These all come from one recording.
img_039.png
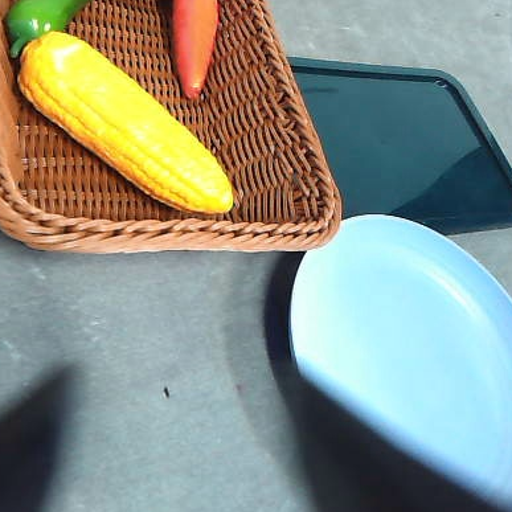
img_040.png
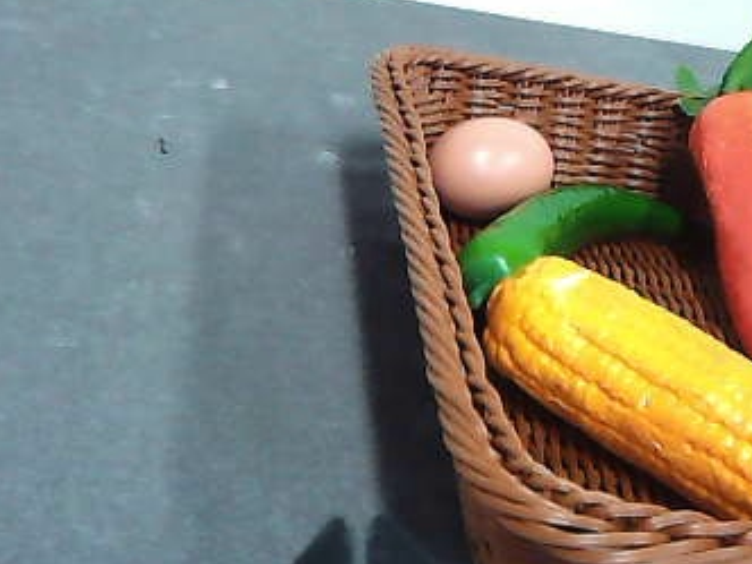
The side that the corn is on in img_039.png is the left.
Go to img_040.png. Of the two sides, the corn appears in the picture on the right.
